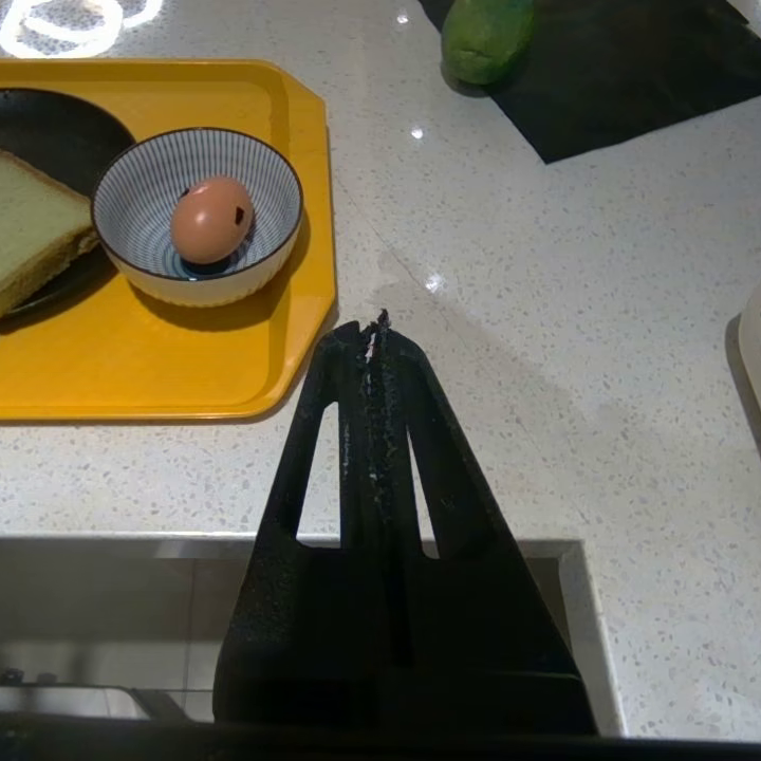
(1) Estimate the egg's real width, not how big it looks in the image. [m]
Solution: Just about 0.050 m.
